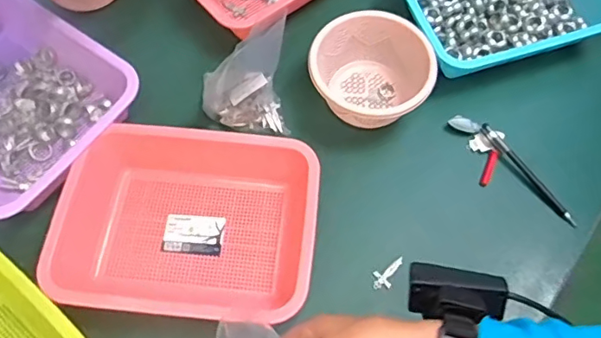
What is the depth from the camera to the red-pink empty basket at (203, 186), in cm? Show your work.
Opposite edges: (49, 224), (316, 222)
True size across the view ~ 29.1 cm
Apparent size = sqrt((316 - 49)**2 + (224 - 222)**2) = 267 px
Focal length ~ 520 px
Distance = focal length * true size / apparent size = 520 * 29.1 / 267 = 56.7 cm
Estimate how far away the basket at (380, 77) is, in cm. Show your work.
Opposite edges: (307, 70), (438, 70)
True size across the view ~ 16.4 cm
Apparent size = 438 - 307 = 131 px
Distance = focal length * true size / apparent size = 520 * 16.4 / 131 = 65.1 cm
